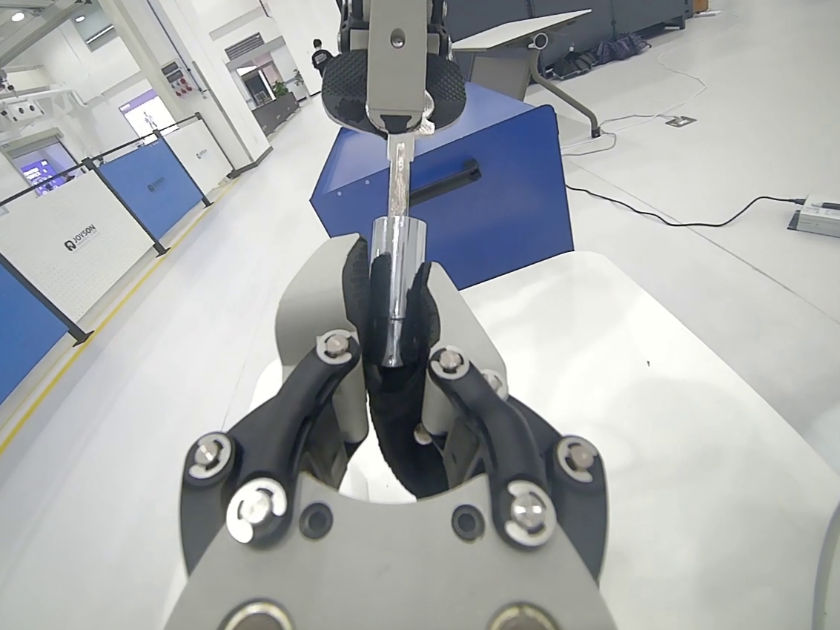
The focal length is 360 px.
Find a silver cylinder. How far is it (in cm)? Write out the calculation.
Location: (398, 237)
Edge pixels: (398, 216), (398, 366)
Size in the image = 366 - 216 = 150 px
Actual size ≈ 4.9 cm
Depth = focal length * actual size / size in the image = 360 * 4.9 / 150 = 11.8 cm
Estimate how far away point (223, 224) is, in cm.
401.3
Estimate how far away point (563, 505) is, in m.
0.063
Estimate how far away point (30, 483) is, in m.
1.573
